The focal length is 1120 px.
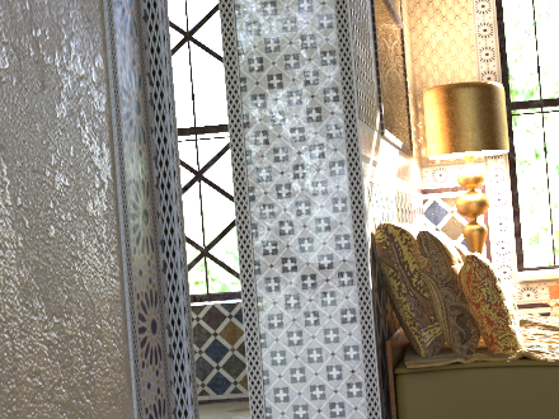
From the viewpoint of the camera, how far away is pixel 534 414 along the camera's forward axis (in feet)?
20.2

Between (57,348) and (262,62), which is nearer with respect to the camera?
(57,348)

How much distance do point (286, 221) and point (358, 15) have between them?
1.47 metres

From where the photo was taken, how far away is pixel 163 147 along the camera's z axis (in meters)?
2.60

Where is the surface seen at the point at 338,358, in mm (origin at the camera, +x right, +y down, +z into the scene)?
(317, 797, 6009)

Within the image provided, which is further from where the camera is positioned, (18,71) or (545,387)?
(545,387)

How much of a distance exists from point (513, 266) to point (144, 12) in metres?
8.57

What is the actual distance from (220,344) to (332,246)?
545 cm

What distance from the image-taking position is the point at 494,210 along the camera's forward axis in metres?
10.8

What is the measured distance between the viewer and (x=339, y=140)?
603cm

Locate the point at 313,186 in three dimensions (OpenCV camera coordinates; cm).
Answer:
(18, -13, 605)

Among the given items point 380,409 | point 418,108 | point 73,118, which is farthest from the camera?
point 418,108

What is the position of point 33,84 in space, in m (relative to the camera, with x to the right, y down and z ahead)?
(-0.41, -0.21, 1.96)

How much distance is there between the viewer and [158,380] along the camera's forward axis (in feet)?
8.07

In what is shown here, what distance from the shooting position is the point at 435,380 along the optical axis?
628 cm

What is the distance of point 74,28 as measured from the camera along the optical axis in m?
2.17

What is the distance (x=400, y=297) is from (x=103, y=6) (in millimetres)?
4480

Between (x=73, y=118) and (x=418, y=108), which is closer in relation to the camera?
(x=73, y=118)

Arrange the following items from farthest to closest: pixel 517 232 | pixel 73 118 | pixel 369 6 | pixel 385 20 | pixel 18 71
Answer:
pixel 517 232 → pixel 385 20 → pixel 369 6 → pixel 73 118 → pixel 18 71

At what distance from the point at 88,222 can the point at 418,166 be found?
8.63 m

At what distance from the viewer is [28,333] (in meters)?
1.86

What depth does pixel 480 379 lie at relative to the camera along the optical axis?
622 cm

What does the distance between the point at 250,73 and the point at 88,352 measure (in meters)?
4.16
